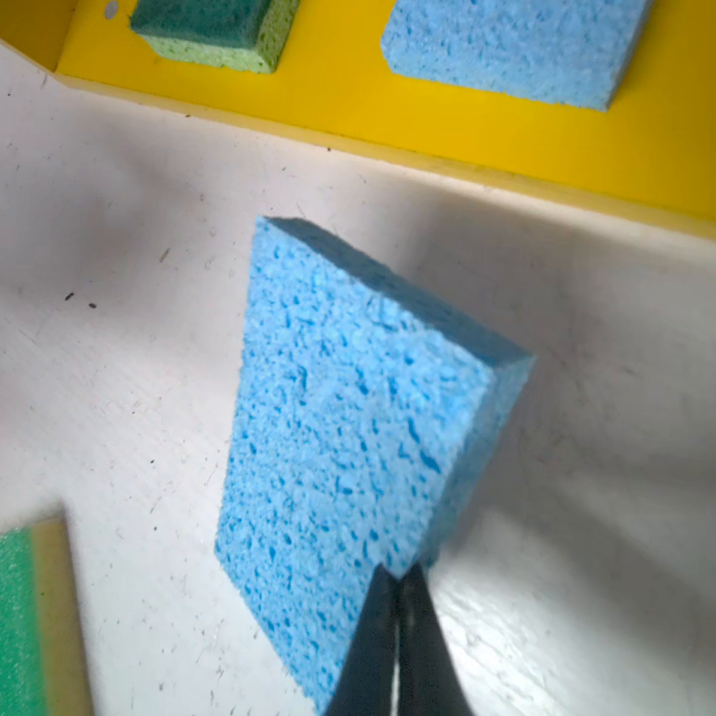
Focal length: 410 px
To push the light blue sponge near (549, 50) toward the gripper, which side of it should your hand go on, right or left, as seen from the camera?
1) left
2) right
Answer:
2) right
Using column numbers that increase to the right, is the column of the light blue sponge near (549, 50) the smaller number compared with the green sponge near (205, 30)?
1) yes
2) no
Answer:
2) no
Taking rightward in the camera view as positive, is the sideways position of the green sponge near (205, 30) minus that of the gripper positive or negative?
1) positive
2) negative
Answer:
2) negative
